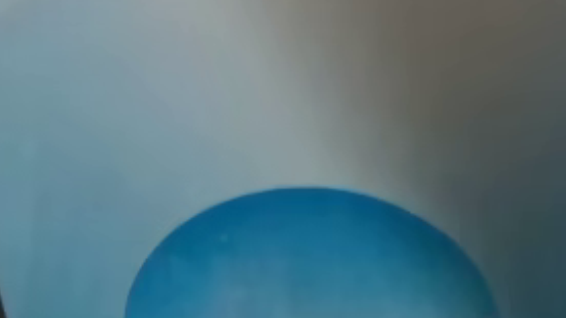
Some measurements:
Operator: What's the distance from my viewpoint to point [437, 122]?
1. 2 inches
2. 1 inch
Robot: 1. 2 inches
Operator: Report the depth value at point [402, 302].
1. 11 inches
2. 3 inches
3. 5 inches
4. 1 inch
Robot: 2. 3 inches
Operator: How far away does point [72, 243] sit from the point where this was shot?
1. 2 inches
2. 4 inches
3. 3 inches
Robot: 3. 3 inches
Operator: Estimate how far from the lens point [380, 144] is.
1. 1 inch
2. 4 inches
3. 6 inches
4. 2 inches
Robot: 4. 2 inches
